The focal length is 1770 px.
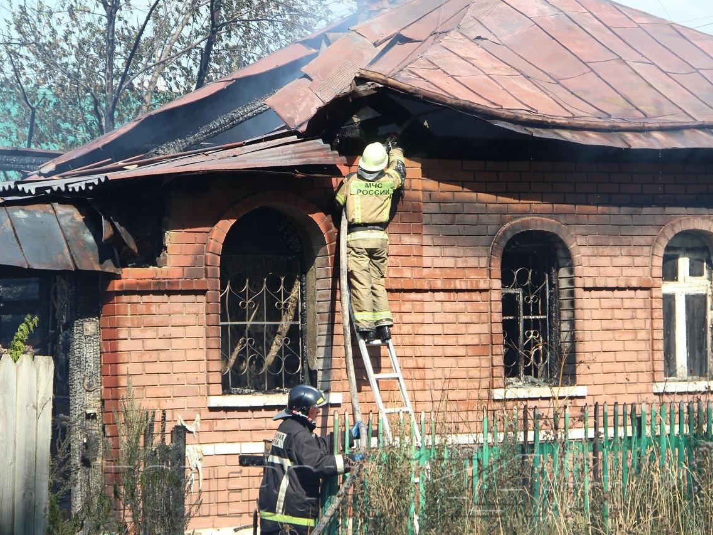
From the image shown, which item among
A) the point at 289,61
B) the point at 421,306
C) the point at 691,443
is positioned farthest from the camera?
the point at 289,61

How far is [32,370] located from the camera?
961cm

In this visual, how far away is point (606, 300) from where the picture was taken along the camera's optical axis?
18.3 m

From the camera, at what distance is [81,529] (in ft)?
38.4

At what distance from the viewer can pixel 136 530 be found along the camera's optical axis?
11.8 meters

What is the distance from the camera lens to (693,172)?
740 inches

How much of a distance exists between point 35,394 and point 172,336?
21.7 ft

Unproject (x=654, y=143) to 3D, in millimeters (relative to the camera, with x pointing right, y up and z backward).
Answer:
(2915, 1206, -17287)

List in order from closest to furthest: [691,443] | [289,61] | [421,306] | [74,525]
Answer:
1. [74,525]
2. [691,443]
3. [421,306]
4. [289,61]

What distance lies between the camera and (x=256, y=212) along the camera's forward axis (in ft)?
57.3

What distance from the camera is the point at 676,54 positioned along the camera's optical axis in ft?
68.5

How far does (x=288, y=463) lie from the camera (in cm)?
1199

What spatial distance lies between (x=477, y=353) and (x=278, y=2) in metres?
19.3

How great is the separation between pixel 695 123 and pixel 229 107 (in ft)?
26.2

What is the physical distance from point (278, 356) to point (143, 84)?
23542 mm

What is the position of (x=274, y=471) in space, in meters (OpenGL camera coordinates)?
(-0.56, -1.39, -12.08)

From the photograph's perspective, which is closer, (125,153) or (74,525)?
(74,525)

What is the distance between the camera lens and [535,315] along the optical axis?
18494 millimetres

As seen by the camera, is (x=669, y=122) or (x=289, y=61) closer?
(x=669, y=122)

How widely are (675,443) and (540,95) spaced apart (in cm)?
482

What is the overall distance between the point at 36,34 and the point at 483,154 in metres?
23.1

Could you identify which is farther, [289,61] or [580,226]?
[289,61]

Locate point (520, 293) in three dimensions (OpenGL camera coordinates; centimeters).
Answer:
(170, -27, -1842)
